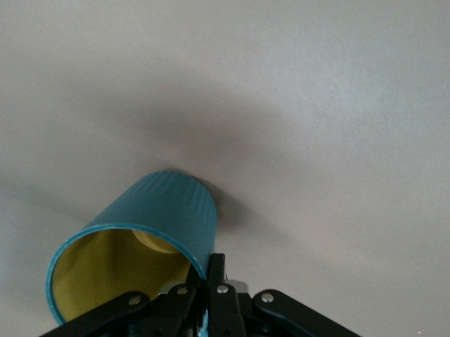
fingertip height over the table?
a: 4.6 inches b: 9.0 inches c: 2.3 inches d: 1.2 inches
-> c
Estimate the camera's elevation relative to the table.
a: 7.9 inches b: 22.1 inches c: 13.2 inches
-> a
